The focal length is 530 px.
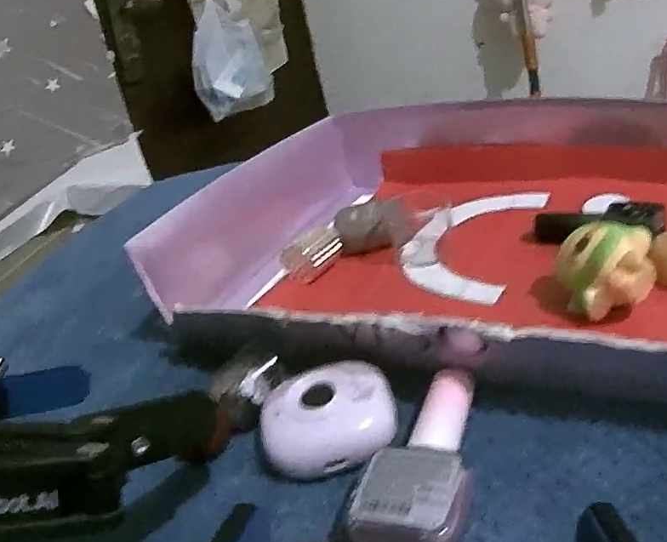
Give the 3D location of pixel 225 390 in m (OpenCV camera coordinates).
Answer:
(-0.046, 0.048, 0.212)

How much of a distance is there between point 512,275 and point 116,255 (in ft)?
1.284

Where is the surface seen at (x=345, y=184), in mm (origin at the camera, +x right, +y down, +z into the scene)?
(9, -74, 439)

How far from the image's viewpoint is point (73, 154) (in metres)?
0.849

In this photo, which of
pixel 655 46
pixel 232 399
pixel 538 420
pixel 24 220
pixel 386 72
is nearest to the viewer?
pixel 538 420

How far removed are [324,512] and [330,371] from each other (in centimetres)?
5.4

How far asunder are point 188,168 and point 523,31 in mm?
886

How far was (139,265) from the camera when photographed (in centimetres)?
27.4

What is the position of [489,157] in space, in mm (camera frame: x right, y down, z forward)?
(111, -86, 366)

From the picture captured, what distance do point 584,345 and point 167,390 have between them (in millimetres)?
205

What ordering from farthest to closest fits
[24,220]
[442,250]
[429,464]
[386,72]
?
[386,72] > [24,220] > [442,250] > [429,464]

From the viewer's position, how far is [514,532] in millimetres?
139

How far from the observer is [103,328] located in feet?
1.168

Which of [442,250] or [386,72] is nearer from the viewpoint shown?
[442,250]

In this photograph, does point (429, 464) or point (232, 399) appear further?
point (232, 399)

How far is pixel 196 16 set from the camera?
1135 millimetres

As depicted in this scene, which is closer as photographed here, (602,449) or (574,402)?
(602,449)

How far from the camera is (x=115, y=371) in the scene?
0.971 ft

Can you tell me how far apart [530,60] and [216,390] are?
128.3cm

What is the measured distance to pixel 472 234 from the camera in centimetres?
31.7

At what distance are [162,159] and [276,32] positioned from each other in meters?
0.551

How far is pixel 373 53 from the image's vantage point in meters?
1.548

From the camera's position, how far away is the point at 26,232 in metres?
0.771
